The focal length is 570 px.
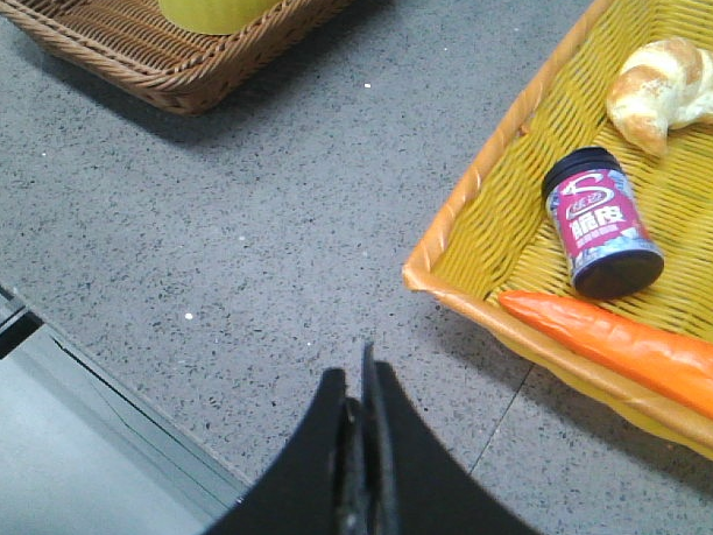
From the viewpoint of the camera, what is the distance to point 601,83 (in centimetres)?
41.7

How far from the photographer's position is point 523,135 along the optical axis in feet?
1.164

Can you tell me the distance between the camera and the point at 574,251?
0.319 m

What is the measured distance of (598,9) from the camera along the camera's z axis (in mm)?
406

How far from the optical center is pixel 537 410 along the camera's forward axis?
308 millimetres

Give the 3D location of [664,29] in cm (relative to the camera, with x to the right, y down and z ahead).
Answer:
(24.9, -19.2, 46.6)

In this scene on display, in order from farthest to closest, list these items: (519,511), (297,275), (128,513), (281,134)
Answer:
1. (128,513)
2. (281,134)
3. (297,275)
4. (519,511)

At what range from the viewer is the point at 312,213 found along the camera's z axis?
0.383 meters

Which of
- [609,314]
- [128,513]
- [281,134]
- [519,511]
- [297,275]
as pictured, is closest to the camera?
[519,511]

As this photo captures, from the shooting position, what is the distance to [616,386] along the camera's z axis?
0.244 meters

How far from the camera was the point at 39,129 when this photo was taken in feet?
1.392

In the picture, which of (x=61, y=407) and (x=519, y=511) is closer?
(x=519, y=511)

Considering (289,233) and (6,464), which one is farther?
(6,464)

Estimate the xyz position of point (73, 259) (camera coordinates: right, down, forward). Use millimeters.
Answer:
(-176, -5, 358)

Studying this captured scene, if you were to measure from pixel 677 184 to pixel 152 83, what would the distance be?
35.4 centimetres

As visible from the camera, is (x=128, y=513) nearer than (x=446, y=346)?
No

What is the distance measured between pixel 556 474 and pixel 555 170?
17.2 centimetres

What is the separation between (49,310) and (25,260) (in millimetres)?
44

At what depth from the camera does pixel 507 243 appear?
0.340 metres

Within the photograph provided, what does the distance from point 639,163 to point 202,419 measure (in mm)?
331

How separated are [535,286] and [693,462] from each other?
0.117 meters

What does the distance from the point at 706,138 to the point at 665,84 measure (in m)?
0.063

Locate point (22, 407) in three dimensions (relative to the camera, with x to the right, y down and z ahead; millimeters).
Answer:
(-624, 261, 1079)
